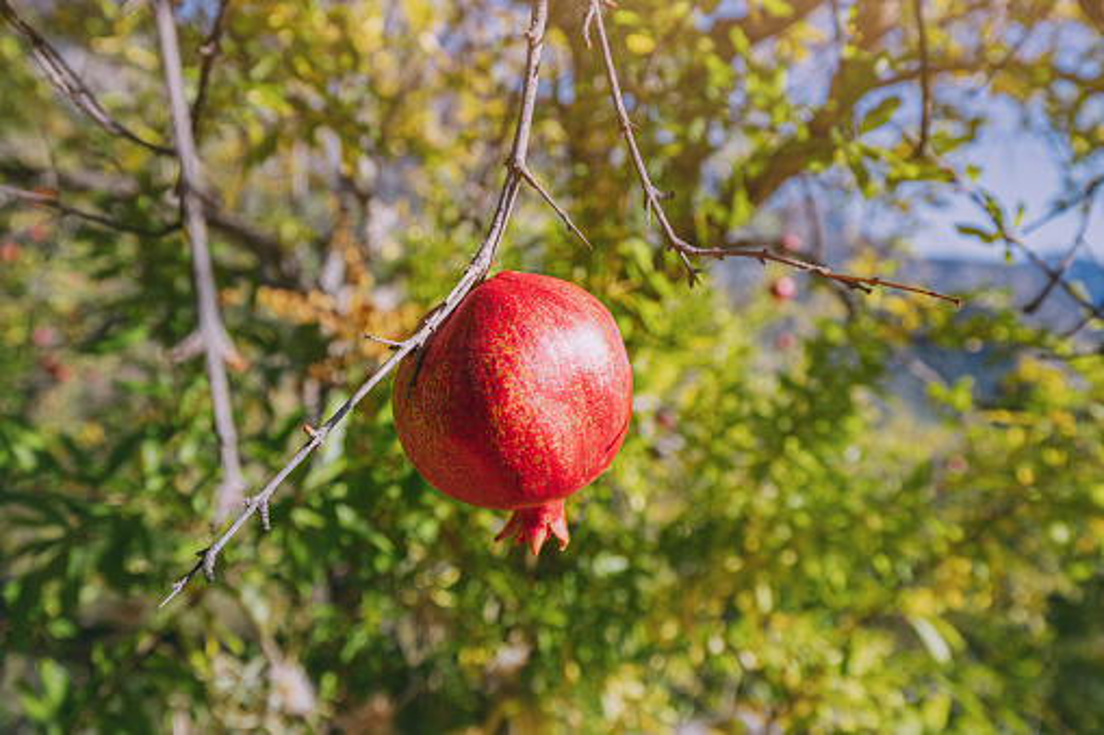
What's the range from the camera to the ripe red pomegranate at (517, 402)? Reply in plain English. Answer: Its depth is about 10.9 inches.
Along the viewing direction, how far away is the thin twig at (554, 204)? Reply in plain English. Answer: It's about 9.9 inches away.
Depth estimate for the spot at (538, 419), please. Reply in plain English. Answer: Looks like 11.0 inches.
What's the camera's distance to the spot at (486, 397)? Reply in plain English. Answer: Around 10.9 inches.
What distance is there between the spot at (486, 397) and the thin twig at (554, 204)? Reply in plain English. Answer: Straight line: 2.9 inches.
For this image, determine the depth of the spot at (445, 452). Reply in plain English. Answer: 11.4 inches or so.
